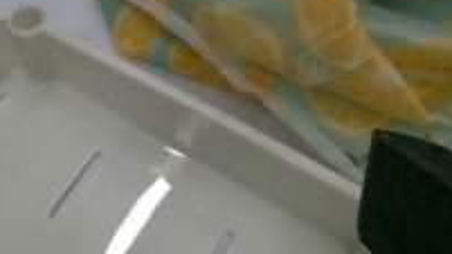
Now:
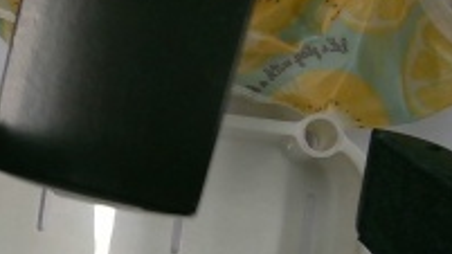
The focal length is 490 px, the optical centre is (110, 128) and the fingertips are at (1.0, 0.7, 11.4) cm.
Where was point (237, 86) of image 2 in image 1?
[336, 148]
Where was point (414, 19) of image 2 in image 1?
out of view
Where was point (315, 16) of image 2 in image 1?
out of view
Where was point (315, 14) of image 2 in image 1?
out of view
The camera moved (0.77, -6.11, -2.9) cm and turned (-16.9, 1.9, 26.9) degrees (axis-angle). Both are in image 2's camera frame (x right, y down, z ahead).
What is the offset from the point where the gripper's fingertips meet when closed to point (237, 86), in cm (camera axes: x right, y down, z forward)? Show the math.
Match in image 1: (336, 148)
Lens distortion: small
Without the rotation = (336, 148) rotated by (16.9, -1.9, -26.9) degrees = (280, -101)
Parallax in y = -101 − 86 = -187 px
Pixels from centre = -101 − 128 = -229 px
Depth = (focal length × move down − pixels from centre × move ahead) / parallax = (490 × (-6.11) − (-229) × (-2.9)) / (-187) = (-2993.9 − 664.1) / (-187) = -3658 / (-187) = 19.6 cm
Right of the camera = (x − centre x) × depth / focal length = (237 − 110) × 19.6 / 490 = 5.1 cm
Down from the camera = (y − centre y) × depth / focal length = (86 − 128) × 19.6 / 490 = -1.7 cm
From the fingertips = (right, down, depth) − fingertips = (5.1, -1.7, 19.6) − (1.0, 0.7, 11.4) = (4.1, -2.4, 8.2) cm
Between the fingers? no
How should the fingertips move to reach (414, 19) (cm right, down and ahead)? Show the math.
Match in image 1: out of view, so can't triangulate
Estimated depth ≈ 17.2 cm
Right of the camera = (x − centre x) × depth / focal length = (414 − 110) × 17.2 / 490 = 10.7 cm
Down from the camera = (y − centre y) × depth / focal length = (19 − 128) × 17.2 / 490 = -3.8 cm
From the fingertips = (right, down, depth) − fingertips = (10.7, -3.8, 17.2) − (1.0, 0.7, 11.4) = (9.7, -4.5, 5.8) cm
Between the fingers? no
